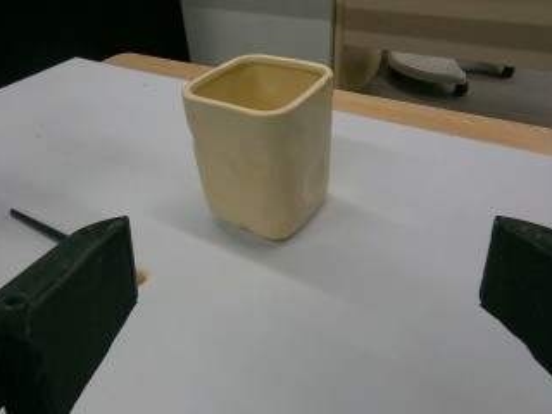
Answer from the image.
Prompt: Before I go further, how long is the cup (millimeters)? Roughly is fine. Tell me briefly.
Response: 135 millimeters, roughly.

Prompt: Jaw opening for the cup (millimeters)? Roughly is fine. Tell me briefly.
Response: Roughly 96 millimeters.

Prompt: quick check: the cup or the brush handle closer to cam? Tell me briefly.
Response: The cup, it seems.

